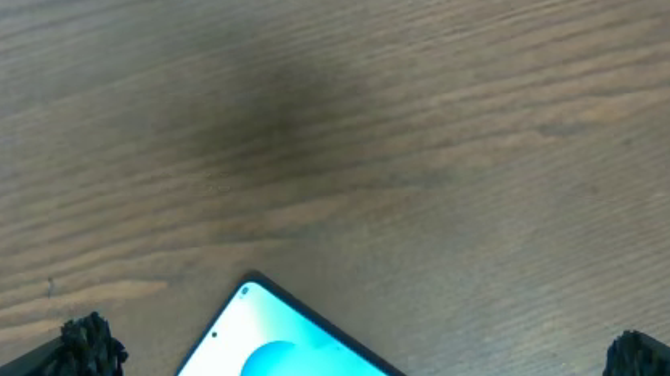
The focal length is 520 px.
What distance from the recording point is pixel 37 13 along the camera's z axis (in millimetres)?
368

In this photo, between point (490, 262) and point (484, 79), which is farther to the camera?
point (484, 79)

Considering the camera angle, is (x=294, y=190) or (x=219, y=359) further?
(x=294, y=190)

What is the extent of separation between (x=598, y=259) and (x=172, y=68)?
29.0cm

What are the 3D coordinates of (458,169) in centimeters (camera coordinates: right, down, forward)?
(7.5, -1.1, 31.4)

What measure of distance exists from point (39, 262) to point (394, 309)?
0.212 metres

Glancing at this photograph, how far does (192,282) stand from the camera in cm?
30.8

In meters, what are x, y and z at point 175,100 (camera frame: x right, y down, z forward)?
(-0.102, -0.057, 0.341)

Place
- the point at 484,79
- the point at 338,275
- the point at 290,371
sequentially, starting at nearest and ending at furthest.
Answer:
1. the point at 290,371
2. the point at 338,275
3. the point at 484,79

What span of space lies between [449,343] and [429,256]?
0.049m

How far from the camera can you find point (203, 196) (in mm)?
322

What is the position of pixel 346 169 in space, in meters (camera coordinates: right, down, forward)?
(0.007, -0.011, 0.319)

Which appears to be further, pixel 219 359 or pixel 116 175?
pixel 116 175

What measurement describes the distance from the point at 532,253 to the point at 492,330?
0.050 m

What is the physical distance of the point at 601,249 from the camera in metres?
0.294

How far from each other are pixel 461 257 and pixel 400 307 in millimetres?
45

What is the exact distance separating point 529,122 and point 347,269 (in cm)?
14.4

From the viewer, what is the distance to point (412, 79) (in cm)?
33.2

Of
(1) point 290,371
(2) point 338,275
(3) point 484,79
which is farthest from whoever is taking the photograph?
(3) point 484,79

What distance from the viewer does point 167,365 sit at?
0.973 feet

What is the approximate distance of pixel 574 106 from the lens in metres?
0.318

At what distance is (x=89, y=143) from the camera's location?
0.337 meters

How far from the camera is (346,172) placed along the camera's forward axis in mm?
319
